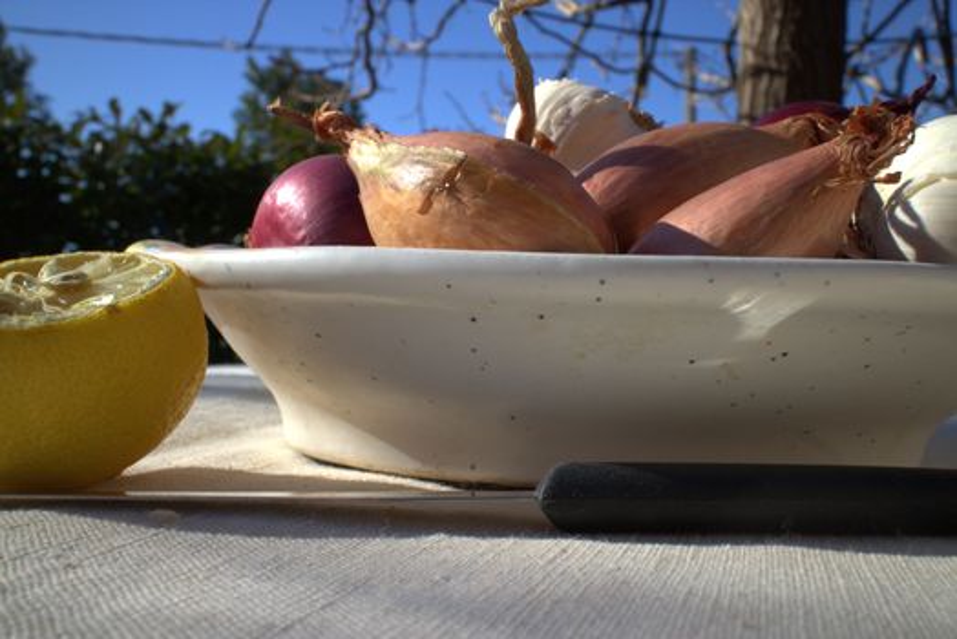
[request] Please report the distance between the lens and the garlic bulb @ (581, 121). Report lengths in centimetres.
[reply] 47.1 cm
[request] Which is nearest the camera out of the surface at (912, 172) and the surface at (934, 479)?
[reply] the surface at (934, 479)
[request] How far does the onion @ (462, 192) lie from the point of view of this shot? Report lengths in centimetres.
[reply] 35.1 cm
[request] Find the depth of the surface at (147, 344). Report lengths in centimetres.
[reply] 35.1 cm
[request] For this image, determine the depth of the surface at (738, 426). Report lengths in centimetres.
[reply] 35.4 cm
